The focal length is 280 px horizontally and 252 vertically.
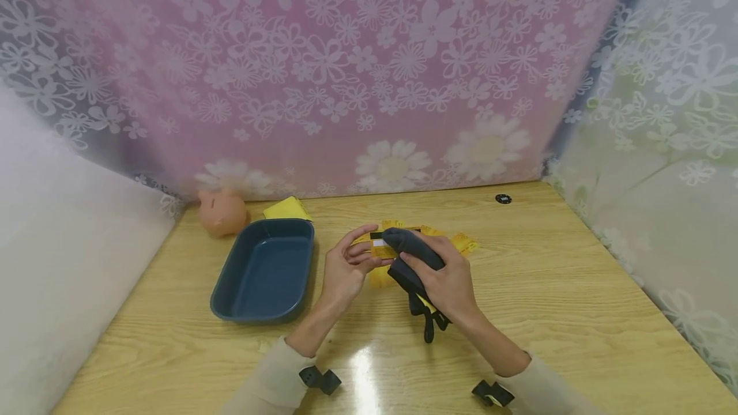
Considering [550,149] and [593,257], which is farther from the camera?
[550,149]

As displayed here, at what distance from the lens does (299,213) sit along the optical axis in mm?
712

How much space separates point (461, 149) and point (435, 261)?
0.384 m

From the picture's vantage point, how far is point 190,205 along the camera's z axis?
2.525 ft

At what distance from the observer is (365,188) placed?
2.415 feet

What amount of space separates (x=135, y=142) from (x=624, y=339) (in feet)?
3.275

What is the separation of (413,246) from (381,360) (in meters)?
0.222

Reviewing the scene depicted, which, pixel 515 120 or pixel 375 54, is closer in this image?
pixel 375 54

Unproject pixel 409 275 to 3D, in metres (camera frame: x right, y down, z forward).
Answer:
(0.070, 0.111, 0.405)

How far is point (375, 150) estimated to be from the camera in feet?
2.105

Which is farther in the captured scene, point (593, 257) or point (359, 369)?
point (593, 257)

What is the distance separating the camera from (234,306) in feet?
1.753

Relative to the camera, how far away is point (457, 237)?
0.620 meters

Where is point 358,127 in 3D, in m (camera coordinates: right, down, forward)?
(-0.007, -0.190, 0.594)

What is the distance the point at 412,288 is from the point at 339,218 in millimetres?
331

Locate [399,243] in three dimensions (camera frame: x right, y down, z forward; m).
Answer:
(0.056, 0.060, 0.413)

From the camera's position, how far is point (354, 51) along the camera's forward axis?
477 mm

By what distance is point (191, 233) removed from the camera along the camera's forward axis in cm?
70.6

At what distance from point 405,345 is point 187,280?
46.7cm

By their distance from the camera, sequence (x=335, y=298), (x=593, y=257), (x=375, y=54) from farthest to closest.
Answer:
(x=593, y=257), (x=375, y=54), (x=335, y=298)

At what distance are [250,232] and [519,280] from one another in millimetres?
567

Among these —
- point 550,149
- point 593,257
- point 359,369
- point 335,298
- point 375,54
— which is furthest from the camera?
point 550,149

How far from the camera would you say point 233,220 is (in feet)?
2.122
